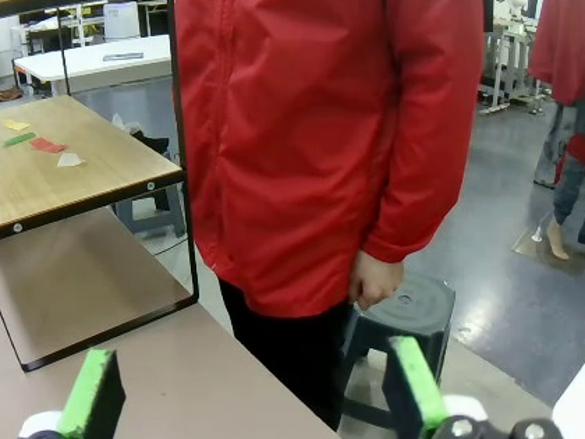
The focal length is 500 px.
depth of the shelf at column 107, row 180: 45.0 cm.
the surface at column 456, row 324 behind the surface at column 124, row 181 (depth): 136.7 cm.
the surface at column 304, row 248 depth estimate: 57.1 cm.
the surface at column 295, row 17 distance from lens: 46.6 cm.
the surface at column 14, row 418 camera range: 38.2 cm.
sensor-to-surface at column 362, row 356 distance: 135.2 cm.
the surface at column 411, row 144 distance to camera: 49.2 cm.
